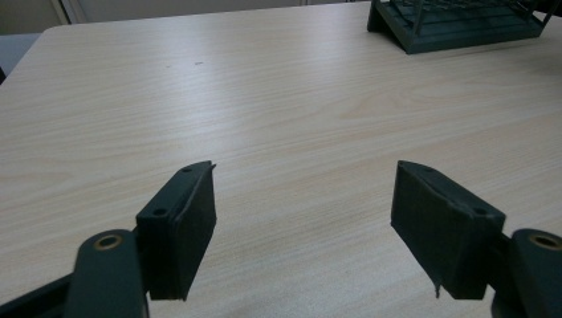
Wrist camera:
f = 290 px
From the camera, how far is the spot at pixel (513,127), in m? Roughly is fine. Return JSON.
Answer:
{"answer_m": 0.25}
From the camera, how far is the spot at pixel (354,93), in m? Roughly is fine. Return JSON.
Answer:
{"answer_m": 0.29}
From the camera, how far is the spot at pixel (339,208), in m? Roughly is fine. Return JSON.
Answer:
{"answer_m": 0.19}
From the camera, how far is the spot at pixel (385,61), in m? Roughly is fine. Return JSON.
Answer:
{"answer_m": 0.36}
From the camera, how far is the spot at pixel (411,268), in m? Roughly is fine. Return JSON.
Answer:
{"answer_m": 0.16}
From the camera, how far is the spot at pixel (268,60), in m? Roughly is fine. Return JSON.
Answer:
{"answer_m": 0.35}
